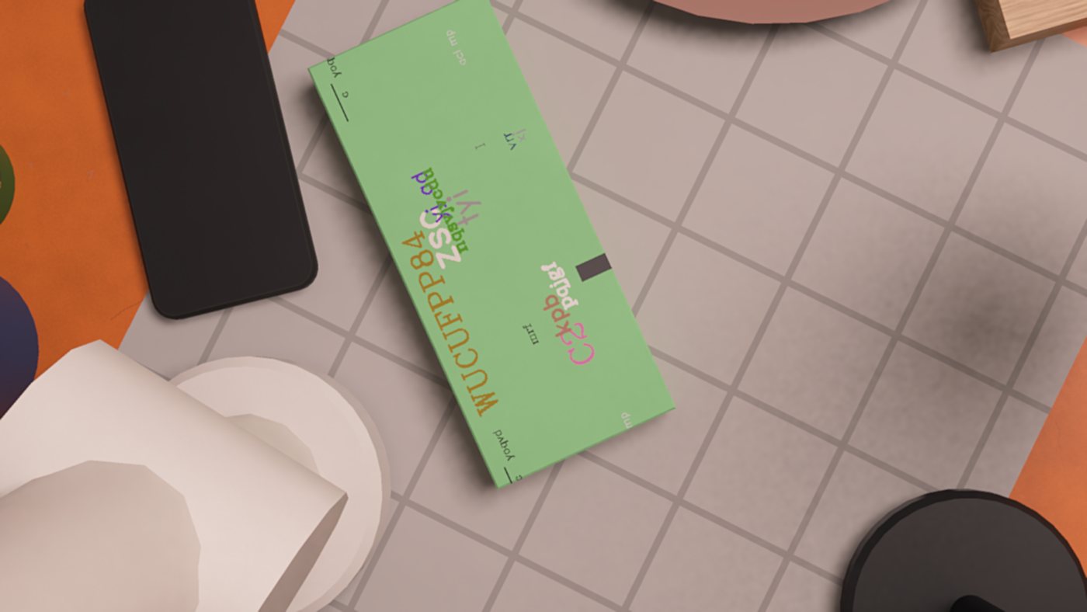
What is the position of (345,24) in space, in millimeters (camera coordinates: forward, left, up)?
(575, 85, 120)

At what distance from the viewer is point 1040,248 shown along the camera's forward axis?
566 millimetres

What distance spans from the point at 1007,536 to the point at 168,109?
0.39 m

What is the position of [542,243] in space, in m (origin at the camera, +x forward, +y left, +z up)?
(0.546, 0.000, 0.025)

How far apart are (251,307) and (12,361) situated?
0.10 metres

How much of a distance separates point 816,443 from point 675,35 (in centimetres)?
18.2

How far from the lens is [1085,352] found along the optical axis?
564 millimetres

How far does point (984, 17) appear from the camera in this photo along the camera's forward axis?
56.5 centimetres

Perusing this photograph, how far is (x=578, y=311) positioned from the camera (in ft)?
1.79

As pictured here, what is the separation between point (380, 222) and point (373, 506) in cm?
11.4

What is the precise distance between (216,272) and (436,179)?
0.10 m

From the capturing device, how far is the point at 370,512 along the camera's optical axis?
0.53 m

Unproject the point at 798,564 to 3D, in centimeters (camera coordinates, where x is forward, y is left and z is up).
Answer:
(56.2, -10.6, -10.8)

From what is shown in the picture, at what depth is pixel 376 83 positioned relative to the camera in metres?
0.55

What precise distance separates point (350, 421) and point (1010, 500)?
270 millimetres

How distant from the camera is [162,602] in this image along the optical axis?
350 millimetres

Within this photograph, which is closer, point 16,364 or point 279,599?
point 279,599

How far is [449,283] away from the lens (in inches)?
21.50

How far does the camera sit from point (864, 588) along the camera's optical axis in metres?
0.55

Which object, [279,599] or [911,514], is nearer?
[279,599]
